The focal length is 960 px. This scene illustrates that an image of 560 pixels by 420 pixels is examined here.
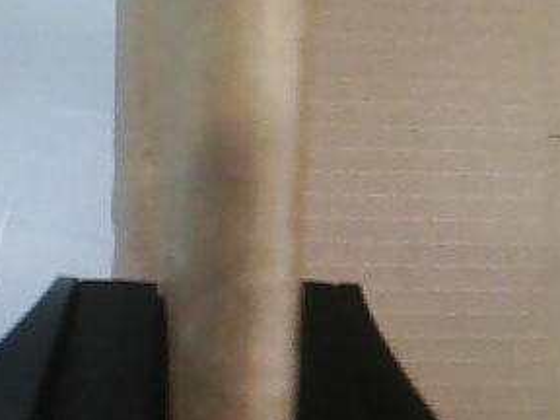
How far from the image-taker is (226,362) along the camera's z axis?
0.289 ft

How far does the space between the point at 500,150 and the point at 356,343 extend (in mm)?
236

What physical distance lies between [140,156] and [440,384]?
20.0 cm

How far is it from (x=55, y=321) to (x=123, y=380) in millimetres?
11

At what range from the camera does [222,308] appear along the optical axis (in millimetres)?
89

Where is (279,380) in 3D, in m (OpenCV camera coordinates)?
(0.000, 0.015, 0.086)

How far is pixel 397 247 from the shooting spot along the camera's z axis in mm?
312

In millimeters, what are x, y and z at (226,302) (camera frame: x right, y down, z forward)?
(-5, 8, 88)

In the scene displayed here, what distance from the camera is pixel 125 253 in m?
0.16

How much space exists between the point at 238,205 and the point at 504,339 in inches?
10.10

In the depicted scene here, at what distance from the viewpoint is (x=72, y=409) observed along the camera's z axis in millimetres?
90

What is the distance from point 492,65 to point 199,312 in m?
0.25

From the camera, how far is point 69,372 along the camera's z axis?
9.4 centimetres

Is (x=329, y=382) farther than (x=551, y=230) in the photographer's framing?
No

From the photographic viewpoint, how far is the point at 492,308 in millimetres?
326

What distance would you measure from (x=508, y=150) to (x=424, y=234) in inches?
1.64

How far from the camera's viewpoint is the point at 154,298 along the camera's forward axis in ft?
0.35

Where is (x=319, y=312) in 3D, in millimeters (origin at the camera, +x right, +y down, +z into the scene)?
(4, 11, 108)

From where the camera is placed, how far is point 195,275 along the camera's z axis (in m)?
0.09
